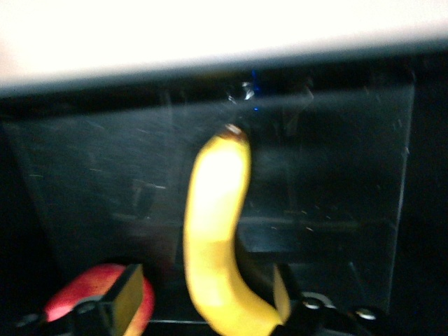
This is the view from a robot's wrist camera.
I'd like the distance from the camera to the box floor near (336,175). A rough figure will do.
19cm
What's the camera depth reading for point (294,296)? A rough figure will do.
12cm
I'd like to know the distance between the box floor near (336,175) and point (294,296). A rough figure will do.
10cm
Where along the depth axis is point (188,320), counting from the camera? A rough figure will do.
26cm
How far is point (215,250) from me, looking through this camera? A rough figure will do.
19cm
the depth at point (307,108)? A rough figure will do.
18cm
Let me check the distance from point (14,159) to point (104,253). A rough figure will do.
11cm
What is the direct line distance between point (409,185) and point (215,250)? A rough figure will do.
14cm
